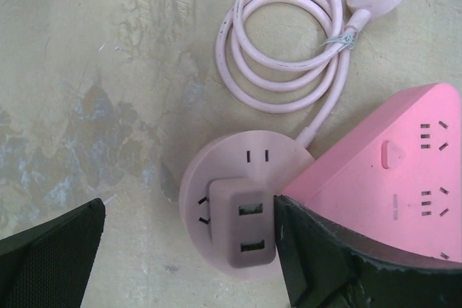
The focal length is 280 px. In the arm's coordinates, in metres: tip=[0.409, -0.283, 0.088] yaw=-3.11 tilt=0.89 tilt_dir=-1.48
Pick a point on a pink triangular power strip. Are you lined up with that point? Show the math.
Pink triangular power strip: pixel (380, 185)
Spot straight below the gripper: (194, 198)
Gap right in the picture ≈ 0.106 m
Gap up in the picture ≈ 0.009 m
Picture right, in the arm's axes = (cos(yaw), sin(yaw)) = (cos(-3.11), sin(-3.11)) = (-1.000, -0.032)
Picture up, in the arm's axes = (-sin(yaw), cos(yaw)) = (0.032, -1.000)
Move = gap right × picture right + gap up × picture up = 0.106 × (-1.000, -0.032) + 0.009 × (0.032, -1.000) = (-0.106, -0.012) m
Target = tip + move = (0.409, -0.283) + (-0.106, -0.012) = (0.303, -0.295) m
Length of the move = √((-0.106)² + (-0.012)²) = 0.107 m
Lined up (within 0.02 m)? 0.107 ≥ 0.02, so no
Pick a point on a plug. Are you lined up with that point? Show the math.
Plug: pixel (240, 198)
Spot straight below the gripper: (194, 198)
Gap right in the picture ≈ 0.026 m
Gap up in the picture ≈ 0.002 m
Picture right, in the arm's axes = (cos(yaw), sin(yaw)) = (cos(-3.11), sin(-3.11)) = (-1.000, -0.032)
Picture up, in the arm's axes = (-sin(yaw), cos(yaw)) = (0.032, -1.000)
Move = gap right × picture right + gap up × picture up = 0.026 × (-1.000, -0.032) + 0.002 × (0.032, -1.000) = (-0.026, -0.003) m
Target = tip + move = (0.409, -0.283) + (-0.026, -0.003) = (0.383, -0.286) m
Length of the move = √((-0.026)² + (-0.003)²) = 0.026 m
Lined up (within 0.02 m)? 0.026 ≥ 0.02, so no
